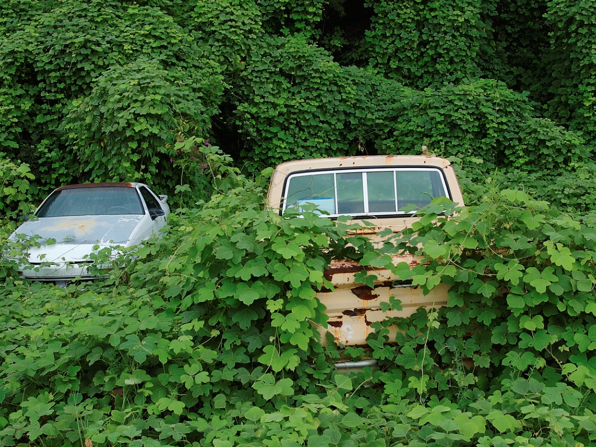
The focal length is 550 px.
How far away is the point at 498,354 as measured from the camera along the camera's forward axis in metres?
3.87

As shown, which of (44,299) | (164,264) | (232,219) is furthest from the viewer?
(44,299)

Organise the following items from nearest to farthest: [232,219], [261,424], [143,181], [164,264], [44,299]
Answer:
[261,424], [232,219], [164,264], [44,299], [143,181]

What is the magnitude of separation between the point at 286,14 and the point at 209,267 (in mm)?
11738

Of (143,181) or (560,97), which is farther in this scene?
(560,97)

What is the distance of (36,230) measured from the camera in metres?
7.63

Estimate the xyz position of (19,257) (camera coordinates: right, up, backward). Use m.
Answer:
(-3.48, -0.42, -6.85)

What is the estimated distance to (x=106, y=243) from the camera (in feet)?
23.5

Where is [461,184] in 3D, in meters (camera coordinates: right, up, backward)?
(1.89, 0.45, -6.39)

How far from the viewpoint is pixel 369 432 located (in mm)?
3265

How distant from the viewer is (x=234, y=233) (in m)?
3.84

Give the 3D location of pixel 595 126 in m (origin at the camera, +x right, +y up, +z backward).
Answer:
(6.79, 2.22, -12.65)

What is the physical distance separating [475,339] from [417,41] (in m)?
11.7

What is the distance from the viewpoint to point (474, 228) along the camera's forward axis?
387 cm

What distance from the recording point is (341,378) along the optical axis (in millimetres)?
3563

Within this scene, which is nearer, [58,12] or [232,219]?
[232,219]

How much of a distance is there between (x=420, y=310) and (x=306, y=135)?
9181 millimetres

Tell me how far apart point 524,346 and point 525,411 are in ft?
2.16

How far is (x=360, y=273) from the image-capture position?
3867 mm

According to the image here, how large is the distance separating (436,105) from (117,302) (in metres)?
9.60

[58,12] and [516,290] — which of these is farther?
[58,12]

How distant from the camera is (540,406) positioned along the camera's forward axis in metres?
3.35

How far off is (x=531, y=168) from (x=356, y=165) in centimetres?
843
